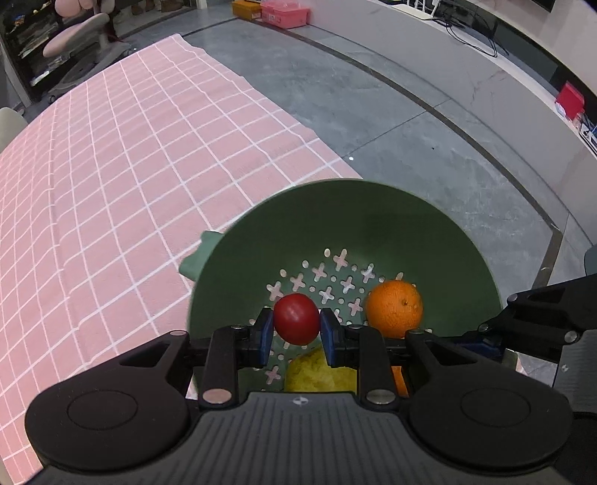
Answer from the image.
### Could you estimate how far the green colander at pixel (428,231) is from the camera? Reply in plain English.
The green colander at pixel (428,231) has a depth from the camera of 7.5 inches.

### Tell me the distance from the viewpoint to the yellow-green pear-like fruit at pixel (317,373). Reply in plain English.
The z-distance from the camera to the yellow-green pear-like fruit at pixel (317,373) is 6.1 inches.

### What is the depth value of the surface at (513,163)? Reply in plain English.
The surface at (513,163) sits 35.7 inches from the camera.

